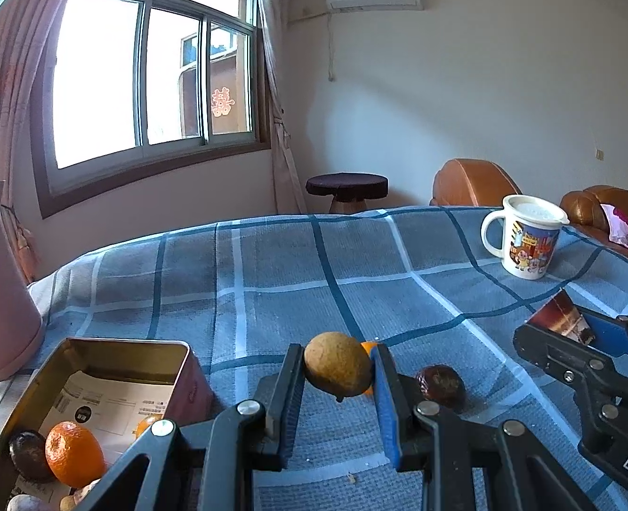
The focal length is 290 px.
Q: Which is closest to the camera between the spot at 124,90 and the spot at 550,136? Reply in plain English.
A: The closer one is the spot at 124,90.
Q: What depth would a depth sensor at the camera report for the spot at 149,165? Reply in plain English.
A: Close to 1189 mm.
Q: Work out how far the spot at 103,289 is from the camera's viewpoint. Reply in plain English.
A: Maybe 301 mm.
